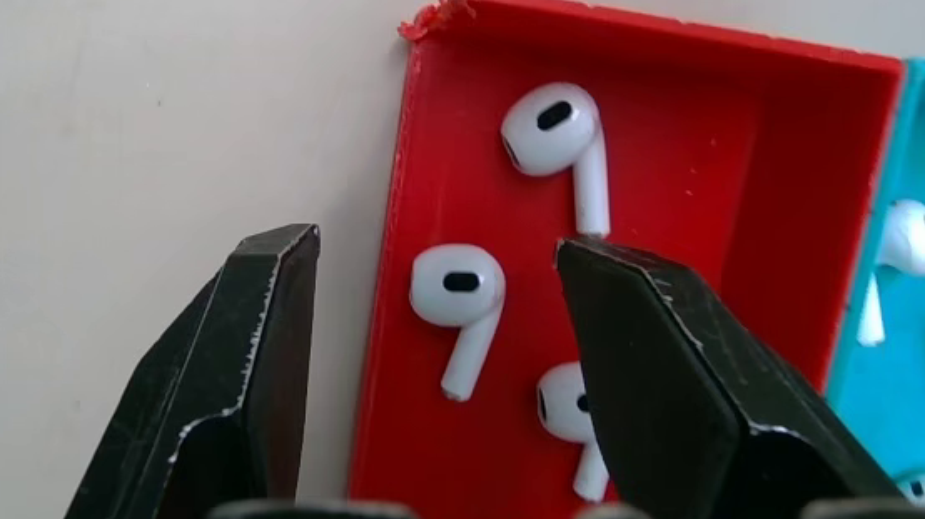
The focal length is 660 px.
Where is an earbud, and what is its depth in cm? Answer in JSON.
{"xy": [551, 131], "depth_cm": 11.5}
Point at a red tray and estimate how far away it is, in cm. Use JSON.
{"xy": [743, 137], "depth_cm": 12.8}
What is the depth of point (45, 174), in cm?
12.4
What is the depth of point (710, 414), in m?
0.064
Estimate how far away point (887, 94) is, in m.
0.100
